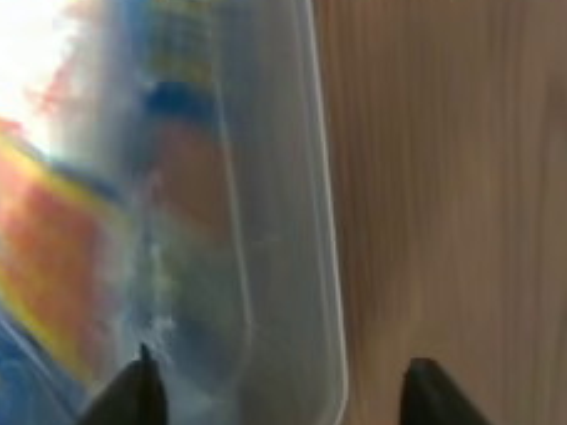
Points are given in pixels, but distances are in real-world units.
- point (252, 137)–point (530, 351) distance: 24.5 cm
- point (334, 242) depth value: 34.5 cm
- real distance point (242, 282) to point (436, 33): 14.2 cm
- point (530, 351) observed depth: 46.5 cm
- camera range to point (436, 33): 35.7 cm
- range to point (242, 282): 31.7 cm
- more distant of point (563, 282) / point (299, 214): Point (563, 282)
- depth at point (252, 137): 30.4 cm
